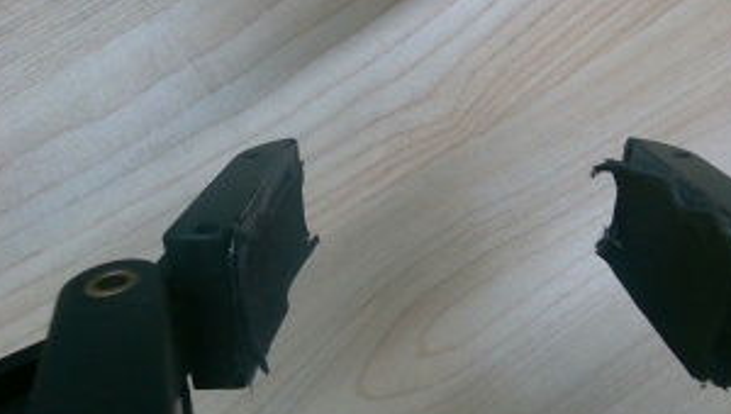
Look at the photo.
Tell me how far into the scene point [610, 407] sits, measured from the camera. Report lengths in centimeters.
15.4 centimeters

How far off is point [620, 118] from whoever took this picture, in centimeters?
15.9 centimeters

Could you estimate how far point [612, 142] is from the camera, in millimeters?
159 millimeters

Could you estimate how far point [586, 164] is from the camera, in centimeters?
15.9 centimeters

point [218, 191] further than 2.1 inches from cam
Yes

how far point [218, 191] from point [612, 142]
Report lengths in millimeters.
124 millimeters

